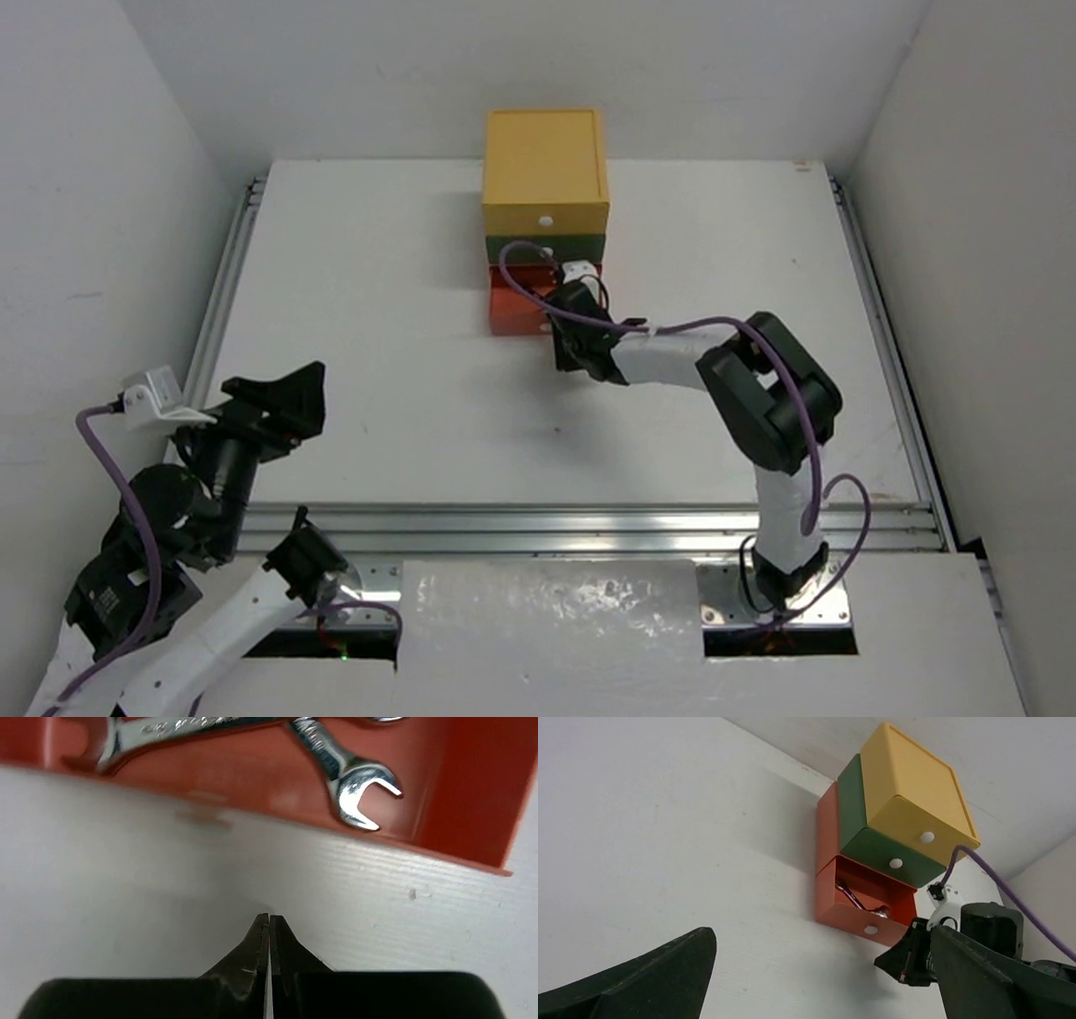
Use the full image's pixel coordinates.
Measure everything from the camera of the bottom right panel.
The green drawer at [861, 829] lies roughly 422 millimetres from the fingertips.
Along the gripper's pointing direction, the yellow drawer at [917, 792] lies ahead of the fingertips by 378 millimetres.
